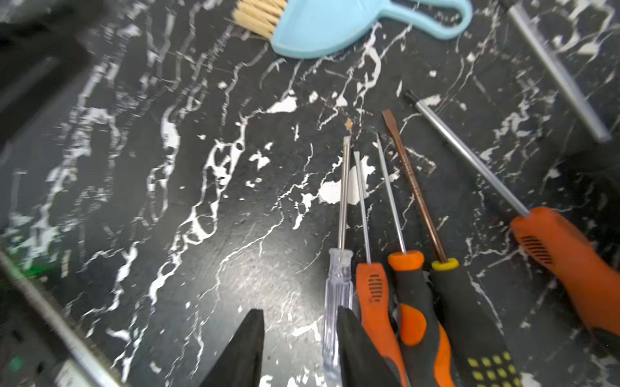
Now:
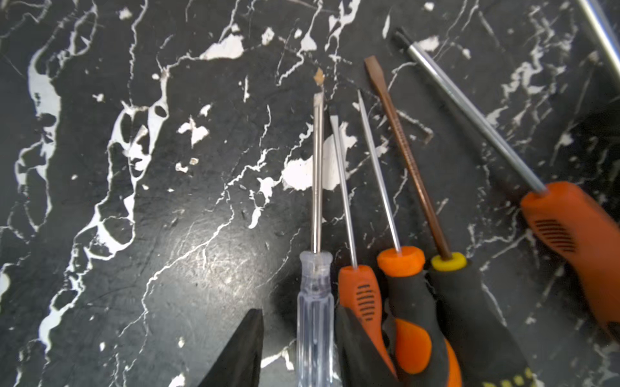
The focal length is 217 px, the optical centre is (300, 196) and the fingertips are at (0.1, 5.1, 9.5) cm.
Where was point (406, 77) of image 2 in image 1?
[414, 124]
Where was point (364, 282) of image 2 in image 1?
[374, 272]
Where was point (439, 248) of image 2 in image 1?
[437, 253]
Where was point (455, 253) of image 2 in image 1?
[451, 258]
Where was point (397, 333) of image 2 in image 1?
[402, 314]
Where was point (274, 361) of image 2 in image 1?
[306, 332]
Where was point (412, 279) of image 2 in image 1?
[413, 273]
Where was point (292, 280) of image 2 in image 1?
[323, 270]
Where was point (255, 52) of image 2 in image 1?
[304, 107]
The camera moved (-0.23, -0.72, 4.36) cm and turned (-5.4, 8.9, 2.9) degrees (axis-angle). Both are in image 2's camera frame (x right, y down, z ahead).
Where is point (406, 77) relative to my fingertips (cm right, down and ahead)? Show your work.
Match in image 1: (414, 124)
Lens distortion: small
With the camera's turn undone = (414, 124) rotated by (5.4, -8.9, -2.9) degrees = (373, 101)
Parallax in x = 373 - 406 = -33 px
Pixels from centre = 373 - 300 = 73 px
Depth = (focal length * move right - pixels from centre * move ahead) / parallax = (217 * (-0.23) - 73 * 4.36) / (-33) = (-49.91 - 318.28) / (-33) = -368.19 / (-33) = 11.2 cm
Right of the camera ~ 5.4 cm
Down from the camera ~ -5.7 cm
Offset = (right, down, depth) - fingertips = (5.4, -5.7, 11.2) - (0.1, 5.1, 9.5) = (5.3, -10.8, 1.7) cm
Is that point where the fingertips would close? no
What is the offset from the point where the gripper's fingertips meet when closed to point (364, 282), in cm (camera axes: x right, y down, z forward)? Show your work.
Match in image 1: (374, 272)
Lens distortion: small
With the camera's turn undone = (374, 272) rotated by (5.4, -8.9, -2.9) degrees = (340, 244)
Parallax in y = 244 - 282 = -38 px
Pixels from centre = 244 - 196 = 48 px
Depth = (focal length * move down - pixels from centre * move ahead) / parallax = (217 * (-0.72) - 48 * 4.36) / (-38) = (-156.24 - 209.28) / (-38) = -365.52 / (-38) = 9.6 cm
Right of the camera ~ 2.8 cm
Down from the camera ~ 3.5 cm
Offset = (right, down, depth) - fingertips = (2.8, 3.5, 9.6) - (0.1, 5.1, 9.5) = (2.7, -1.6, 0.1) cm
Is that point where the fingertips would close? maybe
